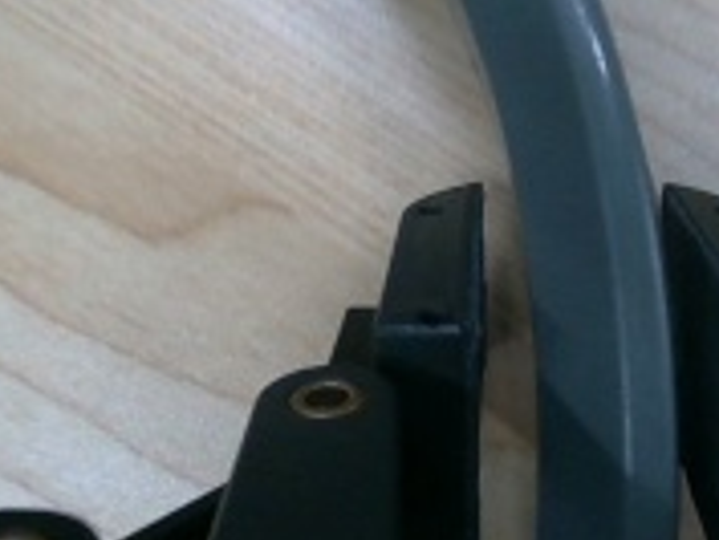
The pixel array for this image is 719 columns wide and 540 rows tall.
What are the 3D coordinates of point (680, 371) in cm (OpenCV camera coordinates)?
(3.2, 1.0, 8.6)

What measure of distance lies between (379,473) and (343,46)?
7.3 centimetres

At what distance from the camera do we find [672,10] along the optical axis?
4.50 inches

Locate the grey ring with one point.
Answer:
(578, 241)

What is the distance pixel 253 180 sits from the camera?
0.12m

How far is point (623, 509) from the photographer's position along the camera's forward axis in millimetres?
77

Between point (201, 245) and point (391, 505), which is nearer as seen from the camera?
point (391, 505)

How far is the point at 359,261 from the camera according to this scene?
11.7 centimetres

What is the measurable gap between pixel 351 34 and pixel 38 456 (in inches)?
2.70

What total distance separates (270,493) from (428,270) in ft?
0.09

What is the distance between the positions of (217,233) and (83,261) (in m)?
0.02

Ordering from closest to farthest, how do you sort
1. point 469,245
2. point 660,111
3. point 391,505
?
point 391,505 < point 469,245 < point 660,111

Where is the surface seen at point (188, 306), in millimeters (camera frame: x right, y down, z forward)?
(-22, 5, 120)

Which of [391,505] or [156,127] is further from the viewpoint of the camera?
[156,127]

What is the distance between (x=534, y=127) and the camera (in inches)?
3.25

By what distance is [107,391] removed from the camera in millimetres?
120

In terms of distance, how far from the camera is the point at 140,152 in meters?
0.12

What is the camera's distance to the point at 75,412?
0.12 meters
